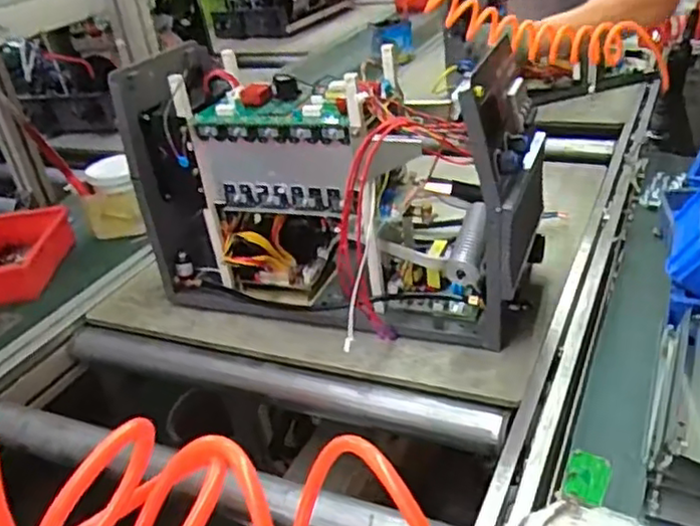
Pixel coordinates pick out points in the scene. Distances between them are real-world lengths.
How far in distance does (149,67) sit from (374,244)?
34.8 centimetres

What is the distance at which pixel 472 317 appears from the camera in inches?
30.78

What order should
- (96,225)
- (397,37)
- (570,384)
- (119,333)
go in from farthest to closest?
1. (397,37)
2. (96,225)
3. (119,333)
4. (570,384)

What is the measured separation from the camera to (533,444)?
0.622 metres

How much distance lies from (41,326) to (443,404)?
0.561 metres

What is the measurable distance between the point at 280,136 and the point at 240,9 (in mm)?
1728

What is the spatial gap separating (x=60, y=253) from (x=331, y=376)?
53.5cm

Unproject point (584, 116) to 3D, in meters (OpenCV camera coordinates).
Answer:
(0.491, -0.308, 1.395)

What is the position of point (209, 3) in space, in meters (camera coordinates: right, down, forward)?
(-0.472, -0.873, 2.315)

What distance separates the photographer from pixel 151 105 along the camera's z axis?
0.836 meters

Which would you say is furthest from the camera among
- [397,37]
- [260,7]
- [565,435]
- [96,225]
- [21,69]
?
[260,7]

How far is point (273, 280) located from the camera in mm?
859

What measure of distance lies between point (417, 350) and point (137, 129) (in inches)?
16.68

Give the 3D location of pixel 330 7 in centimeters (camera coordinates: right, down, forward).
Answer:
(-7.0, -95.6, 254.7)

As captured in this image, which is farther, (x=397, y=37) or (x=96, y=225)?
(x=397, y=37)

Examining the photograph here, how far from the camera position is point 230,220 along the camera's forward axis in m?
0.881

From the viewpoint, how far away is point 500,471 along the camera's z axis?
1.969 feet

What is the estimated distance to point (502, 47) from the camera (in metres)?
0.731

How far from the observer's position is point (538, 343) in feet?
2.453

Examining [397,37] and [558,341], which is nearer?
[558,341]

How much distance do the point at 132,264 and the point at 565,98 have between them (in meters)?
0.917

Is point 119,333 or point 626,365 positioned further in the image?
point 119,333

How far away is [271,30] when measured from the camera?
2351 mm
